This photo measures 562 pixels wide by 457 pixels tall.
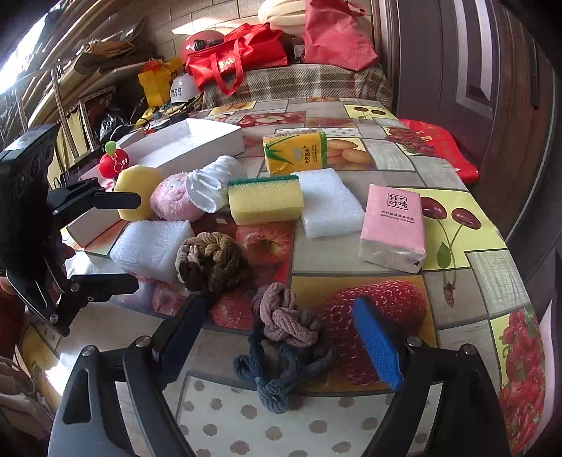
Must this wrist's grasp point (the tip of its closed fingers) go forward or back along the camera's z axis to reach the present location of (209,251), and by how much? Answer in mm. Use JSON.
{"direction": "forward", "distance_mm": 29}

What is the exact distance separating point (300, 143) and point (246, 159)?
109 mm

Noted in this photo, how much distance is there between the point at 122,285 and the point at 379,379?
0.176 m

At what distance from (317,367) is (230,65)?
0.892m

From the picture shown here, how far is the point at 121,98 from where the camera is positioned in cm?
83.4

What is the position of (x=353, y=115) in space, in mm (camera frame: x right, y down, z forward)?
(179, -293, 433)

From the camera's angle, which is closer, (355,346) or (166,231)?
(355,346)

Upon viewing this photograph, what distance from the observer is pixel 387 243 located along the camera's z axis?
135 millimetres

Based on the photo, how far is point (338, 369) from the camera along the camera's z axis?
106 millimetres

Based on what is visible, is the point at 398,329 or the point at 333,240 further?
the point at 333,240

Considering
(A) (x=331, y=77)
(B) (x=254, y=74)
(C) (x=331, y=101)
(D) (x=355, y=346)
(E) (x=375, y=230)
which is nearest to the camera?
(D) (x=355, y=346)

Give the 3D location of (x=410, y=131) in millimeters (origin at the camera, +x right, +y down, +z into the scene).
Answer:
(276, -224, 350)

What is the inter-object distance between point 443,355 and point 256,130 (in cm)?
44.7

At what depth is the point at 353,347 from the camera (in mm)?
114

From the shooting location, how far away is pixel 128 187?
0.639ft

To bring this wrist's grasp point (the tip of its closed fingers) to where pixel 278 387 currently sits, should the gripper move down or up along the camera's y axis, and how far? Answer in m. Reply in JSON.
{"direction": "down", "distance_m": 0.038}

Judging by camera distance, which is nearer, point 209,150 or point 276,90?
point 209,150

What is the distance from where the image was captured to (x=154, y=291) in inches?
6.22

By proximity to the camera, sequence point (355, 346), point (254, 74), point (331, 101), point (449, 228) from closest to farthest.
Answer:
point (355, 346) < point (449, 228) < point (331, 101) < point (254, 74)

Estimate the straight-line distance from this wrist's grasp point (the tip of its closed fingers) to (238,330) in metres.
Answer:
0.036

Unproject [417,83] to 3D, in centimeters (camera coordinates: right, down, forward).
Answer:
(49.8, -55.4, 50.1)

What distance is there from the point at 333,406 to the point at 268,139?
24.8cm

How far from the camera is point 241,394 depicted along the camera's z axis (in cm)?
10.0

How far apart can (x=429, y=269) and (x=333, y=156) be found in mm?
208

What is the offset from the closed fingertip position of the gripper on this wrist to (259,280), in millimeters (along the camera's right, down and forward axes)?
(-16, -6, 29)

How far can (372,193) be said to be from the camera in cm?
17.1

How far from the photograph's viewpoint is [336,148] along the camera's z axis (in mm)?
307
